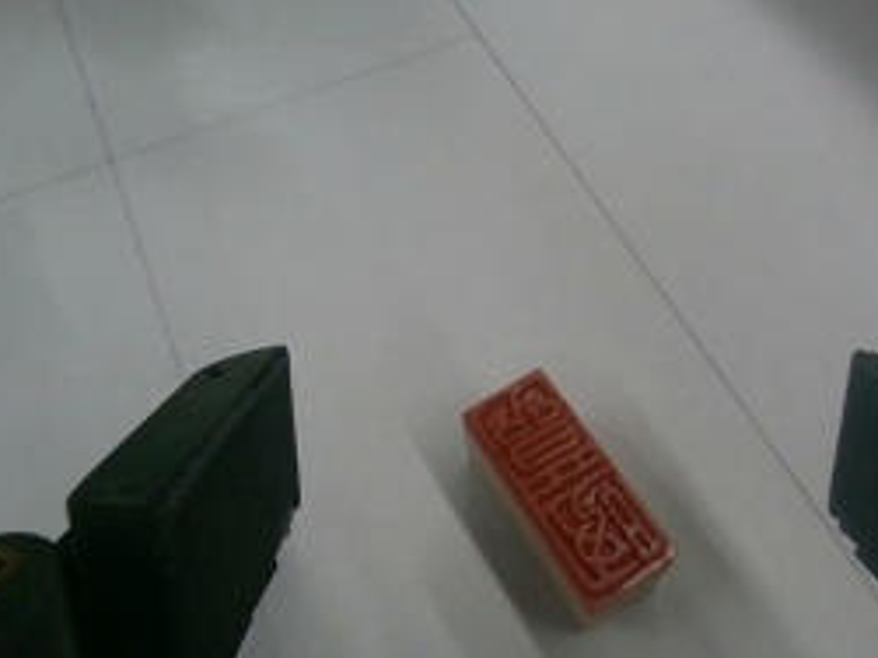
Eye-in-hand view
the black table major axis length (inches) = no black table in view
